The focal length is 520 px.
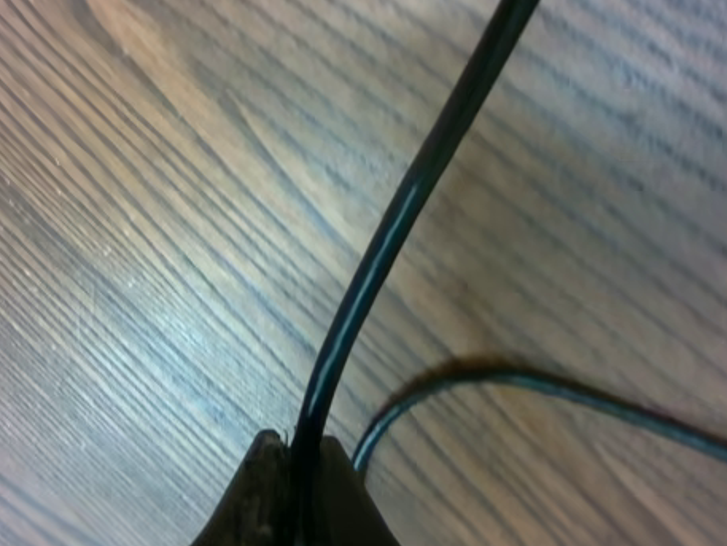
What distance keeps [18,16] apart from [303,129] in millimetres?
96

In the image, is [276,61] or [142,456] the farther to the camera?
[142,456]

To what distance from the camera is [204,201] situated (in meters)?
0.151

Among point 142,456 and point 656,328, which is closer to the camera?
point 656,328

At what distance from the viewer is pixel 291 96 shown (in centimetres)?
14.0

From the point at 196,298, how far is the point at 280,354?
32mm

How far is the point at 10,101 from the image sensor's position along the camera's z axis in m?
0.152

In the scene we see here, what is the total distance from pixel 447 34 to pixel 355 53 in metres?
0.023

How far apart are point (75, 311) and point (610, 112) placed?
170mm

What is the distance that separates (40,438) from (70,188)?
98 mm

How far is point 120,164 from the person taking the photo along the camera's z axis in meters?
0.152

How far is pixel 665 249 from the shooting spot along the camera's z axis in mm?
136

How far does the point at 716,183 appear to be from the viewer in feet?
0.431

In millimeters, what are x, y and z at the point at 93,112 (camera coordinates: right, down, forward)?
(-83, -49, 149)

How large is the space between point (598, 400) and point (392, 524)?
0.245ft

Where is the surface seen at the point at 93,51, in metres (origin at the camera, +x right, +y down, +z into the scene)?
(-0.080, -0.066, 0.145)

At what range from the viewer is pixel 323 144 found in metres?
0.142

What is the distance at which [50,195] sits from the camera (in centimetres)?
15.8

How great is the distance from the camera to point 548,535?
0.161 meters

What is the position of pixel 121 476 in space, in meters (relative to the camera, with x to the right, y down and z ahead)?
(-0.089, 0.075, 0.181)
